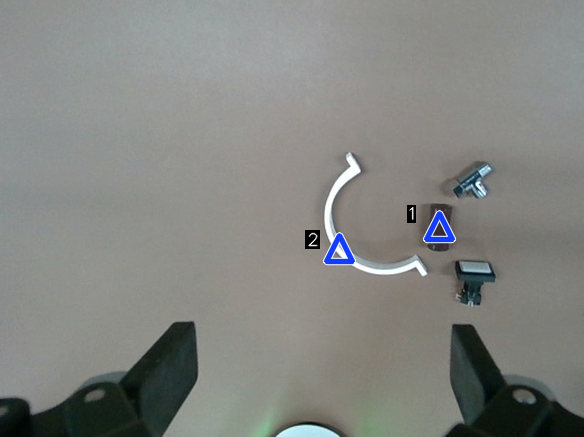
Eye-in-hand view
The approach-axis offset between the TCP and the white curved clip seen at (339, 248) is 44 centimeters.
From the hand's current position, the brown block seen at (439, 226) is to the right.
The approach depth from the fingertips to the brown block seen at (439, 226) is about 42 centimeters.
